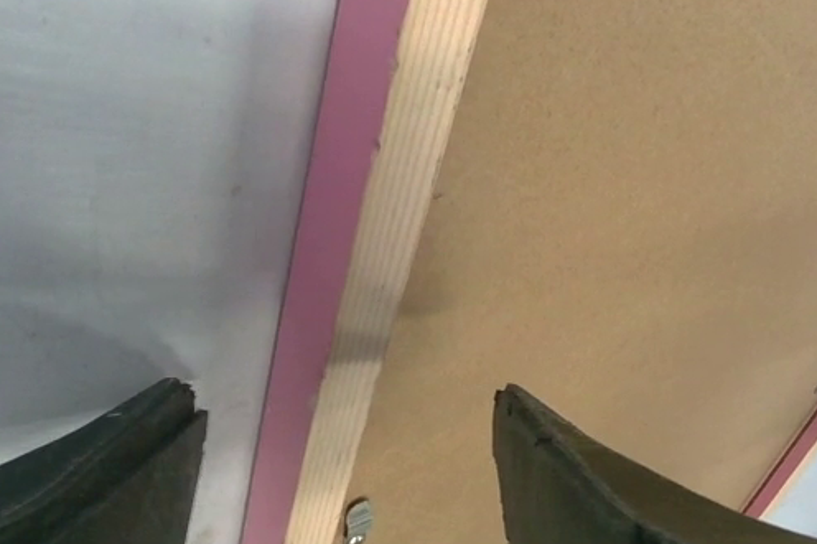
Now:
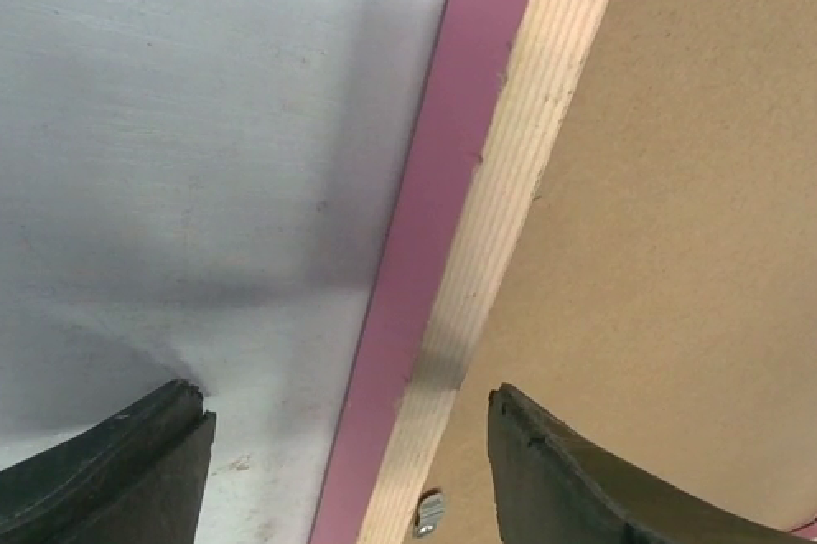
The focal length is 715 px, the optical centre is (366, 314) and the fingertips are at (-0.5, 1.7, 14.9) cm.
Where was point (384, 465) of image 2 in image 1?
[304, 469]
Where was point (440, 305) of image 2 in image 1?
[350, 298]
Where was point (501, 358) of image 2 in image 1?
[416, 358]
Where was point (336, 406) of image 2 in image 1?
[259, 405]
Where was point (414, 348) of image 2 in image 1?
[327, 344]
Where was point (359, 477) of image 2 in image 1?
[282, 482]
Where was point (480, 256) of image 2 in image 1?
[385, 247]
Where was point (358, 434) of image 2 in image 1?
[279, 436]
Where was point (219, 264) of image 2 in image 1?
[135, 255]
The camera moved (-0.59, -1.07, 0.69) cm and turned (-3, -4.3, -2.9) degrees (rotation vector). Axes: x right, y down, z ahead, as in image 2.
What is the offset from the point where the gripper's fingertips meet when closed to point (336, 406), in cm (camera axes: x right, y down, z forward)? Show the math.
Same point in image 1: (259, 405)
Lens distortion: small
Without the rotation = (259, 405) rotated by (3, 4.3, 2.9) degrees = (310, 362)
Shift in y = 362 - 406 = -44 px
Pixels from centre = 362 - 314 = 48 px
Depth = (focal length * move down - pixels from centre * move ahead) / shift = (715 * (-1.07) - 48 * 0.69) / (-44) = (-765.05 - 33.12) / (-44) = -798.17 / (-44) = 18.1 cm
Right of the camera = (x - centre x) * depth / focal length = (336 - 366) * 18.1 / 715 = -0.8 cm
Down from the camera = (y - centre y) * depth / focal length = (406 - 314) * 18.1 / 715 = 2.3 cm
From the fingertips = (right, down, depth) - fingertips = (-0.8, 2.3, 18.1) - (-0.5, 1.7, 14.9) = (-0.3, 0.6, 3.2) cm
Between the fingers? no
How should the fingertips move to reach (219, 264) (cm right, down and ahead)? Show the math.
Same point in image 1: (135, 255)
Lens distortion: small
Without the rotation = (135, 255) rotated by (3, 4.3, 2.9) degrees = (196, 209)
Shift in y = 209 - 264 = -55 px
Pixels from centre = 209 - 314 = -105 px
Depth = (focal length * move down - pixels from centre * move ahead) / shift = (715 * (-1.07) - (-105) * 0.69) / (-55) = (-765.05 - (-72.45)) / (-55) = -692.6 / (-55) = 12.6 cm
Right of the camera = (x - centre x) * depth / focal length = (219 - 366) * 12.6 / 715 = -2.6 cm
Down from the camera = (y - centre y) * depth / focal length = (264 - 314) * 12.6 / 715 = -0.9 cm
From the fingertips = (right, down, depth) - fingertips = (-2.6, -0.9, 12.6) - (-0.5, 1.7, 14.9) = (-2.1, -2.6, -2.3) cm
Between the fingers? no
